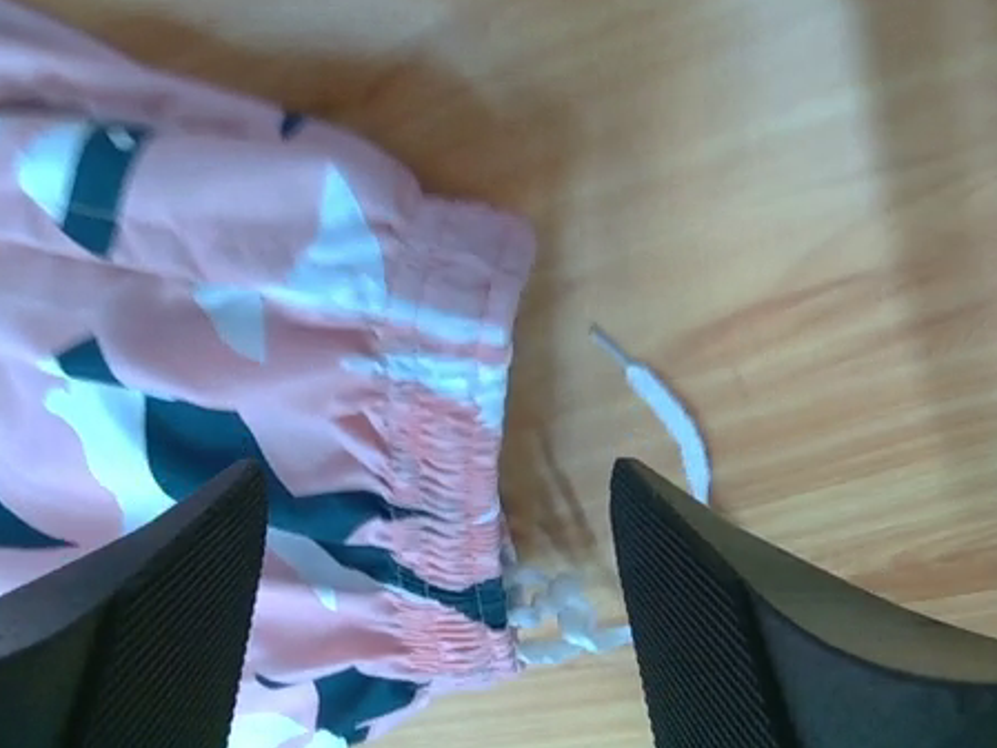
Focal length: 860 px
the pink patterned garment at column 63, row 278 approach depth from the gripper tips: 5 cm
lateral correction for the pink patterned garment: 8 cm to the left
